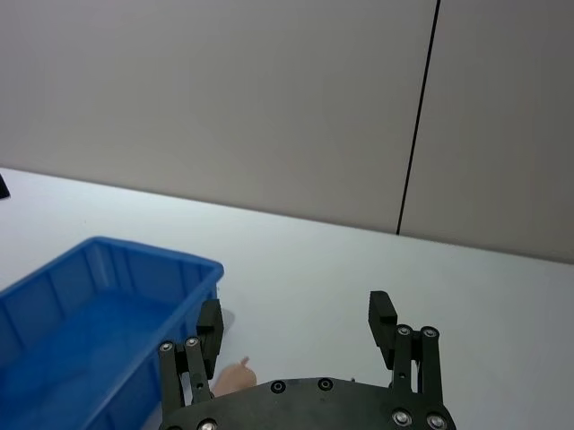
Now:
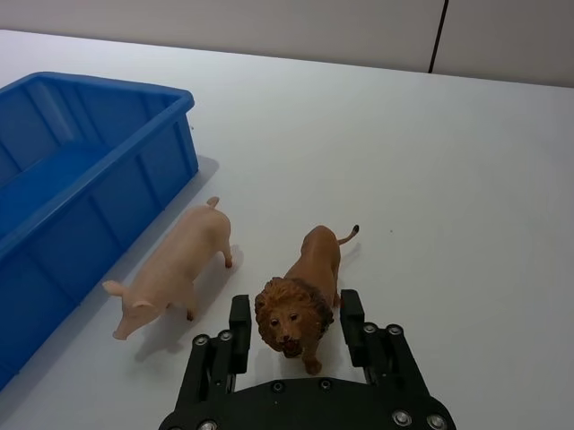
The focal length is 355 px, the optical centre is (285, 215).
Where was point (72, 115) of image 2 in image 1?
[114, 269]
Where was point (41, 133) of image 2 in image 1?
[87, 284]
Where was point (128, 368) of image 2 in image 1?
out of view
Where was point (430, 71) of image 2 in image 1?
[397, 232]
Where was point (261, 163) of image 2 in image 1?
[269, 316]
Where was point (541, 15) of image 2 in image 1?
[473, 203]
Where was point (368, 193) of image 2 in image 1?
[357, 347]
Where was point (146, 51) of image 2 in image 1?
[165, 202]
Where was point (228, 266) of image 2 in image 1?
hidden
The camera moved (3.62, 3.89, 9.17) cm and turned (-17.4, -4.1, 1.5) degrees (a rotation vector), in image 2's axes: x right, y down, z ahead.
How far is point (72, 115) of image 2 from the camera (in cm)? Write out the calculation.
Same point in image 1: (114, 269)
Lens distortion: small
Without the rotation = (114, 269) rotated by (17.4, 4.1, -1.5) degrees = (145, 164)
Parallax in x = 145 − 72 = 73 px
Pixels from centre = 145 − 285 = -140 px
Depth = (focal length × move right − pixels from centre × move ahead) ÷ parallax = (355 × 3.62 − (-140) × 9.17) ÷ 73 = (1285.1 − (-1283.8)) ÷ 73 = 2568.9 ÷ 73 = 35.2 cm
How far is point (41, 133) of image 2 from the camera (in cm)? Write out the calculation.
Same point in image 1: (87, 284)
Lens distortion: small
Without the rotation = (87, 284) rotated by (17.4, 4.1, -1.5) degrees = (122, 179)
Parallax in x = 122 − 41 = 81 px
Pixels from centre = 122 − 285 = -163 px
Depth = (focal length × move right − pixels from centre × move ahead) ÷ parallax = (355 × 3.62 − (-163) × 9.17) ÷ 81 = (1285.1 − (-1494.71)) ÷ 81 = 2779.81 ÷ 81 = 34.3 cm
